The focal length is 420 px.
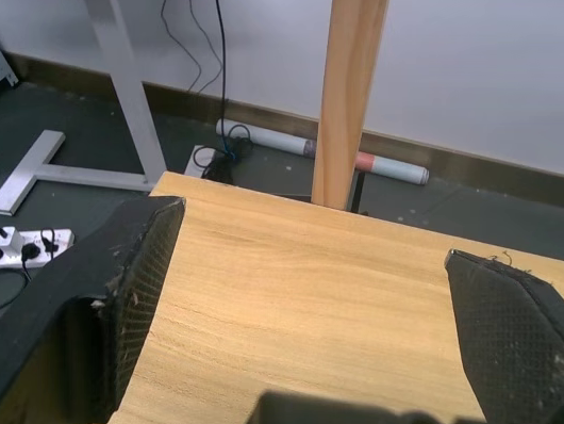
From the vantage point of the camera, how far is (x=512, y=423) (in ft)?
0.230

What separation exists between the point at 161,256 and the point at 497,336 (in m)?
0.066

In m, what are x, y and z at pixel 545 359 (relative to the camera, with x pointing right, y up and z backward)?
(0.043, -0.024, -0.066)

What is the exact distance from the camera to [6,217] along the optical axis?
110.0cm

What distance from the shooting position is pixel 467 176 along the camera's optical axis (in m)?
1.100

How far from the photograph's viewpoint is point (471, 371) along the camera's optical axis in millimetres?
84

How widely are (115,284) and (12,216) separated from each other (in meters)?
1.251

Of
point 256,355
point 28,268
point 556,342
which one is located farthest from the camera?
point 28,268

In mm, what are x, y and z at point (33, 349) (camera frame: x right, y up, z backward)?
(-41, -23, -69)

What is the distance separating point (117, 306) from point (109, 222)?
1.7 centimetres

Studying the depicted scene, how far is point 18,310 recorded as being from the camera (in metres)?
0.070

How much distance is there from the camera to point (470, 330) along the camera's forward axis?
0.086 m

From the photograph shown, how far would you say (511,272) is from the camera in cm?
8.1

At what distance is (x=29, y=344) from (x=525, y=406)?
0.275ft

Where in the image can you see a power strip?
(17, 255)

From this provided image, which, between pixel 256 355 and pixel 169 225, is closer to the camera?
pixel 169 225

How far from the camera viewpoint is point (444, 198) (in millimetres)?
1054

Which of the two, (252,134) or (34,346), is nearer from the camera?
(34,346)
